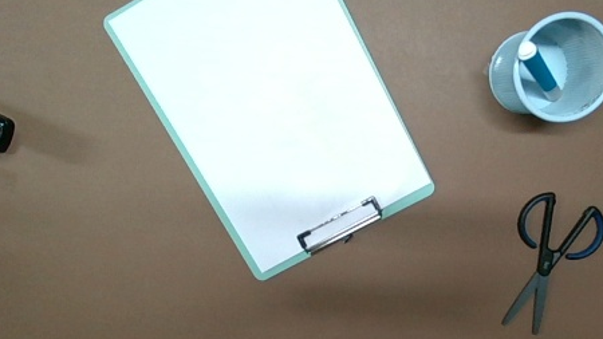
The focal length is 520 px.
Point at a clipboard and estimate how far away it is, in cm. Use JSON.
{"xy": [249, 59], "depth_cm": 52.2}
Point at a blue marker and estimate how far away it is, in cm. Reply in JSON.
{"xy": [528, 55], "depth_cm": 41.8}
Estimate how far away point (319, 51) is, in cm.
52.2
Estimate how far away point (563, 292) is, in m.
0.591
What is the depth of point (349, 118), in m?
0.538
